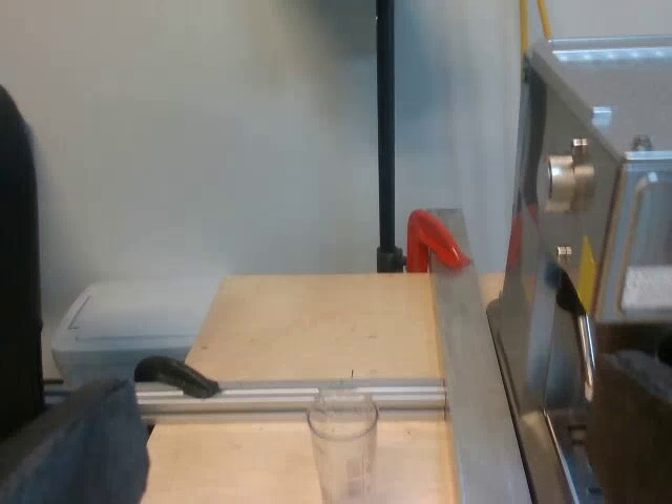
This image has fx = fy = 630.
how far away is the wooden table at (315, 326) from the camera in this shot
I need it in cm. 73.2 cm
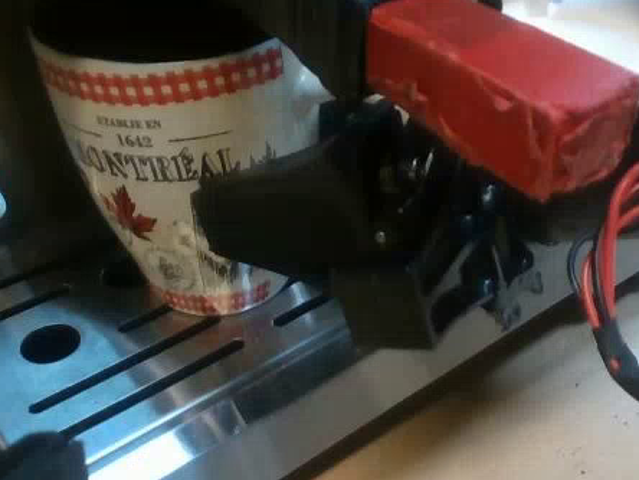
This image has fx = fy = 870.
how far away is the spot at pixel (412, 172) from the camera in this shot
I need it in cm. 19.2 cm
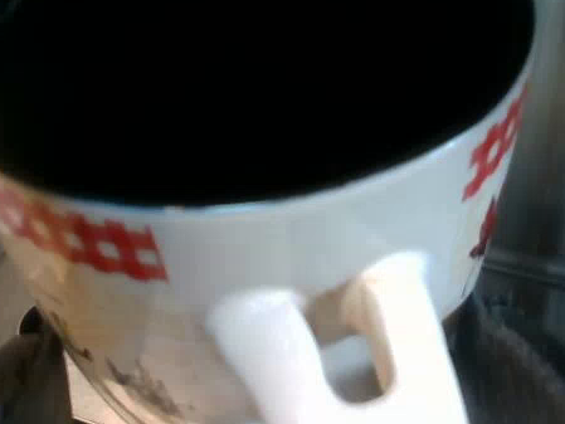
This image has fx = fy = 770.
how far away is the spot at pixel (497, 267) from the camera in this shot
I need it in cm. 21.3 cm
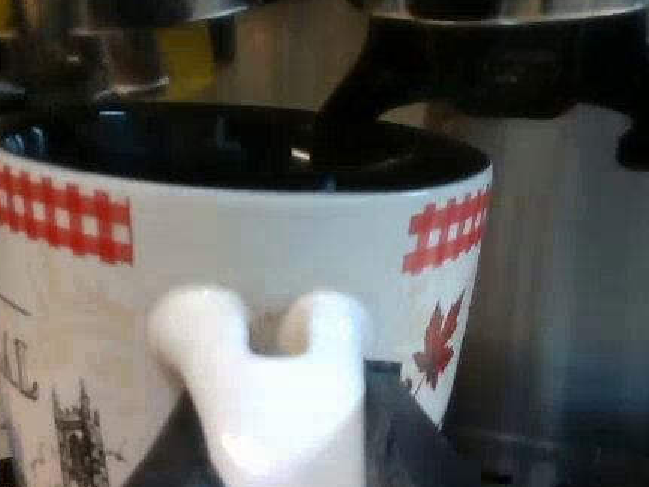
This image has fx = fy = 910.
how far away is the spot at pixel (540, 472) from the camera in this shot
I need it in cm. 30.0 cm
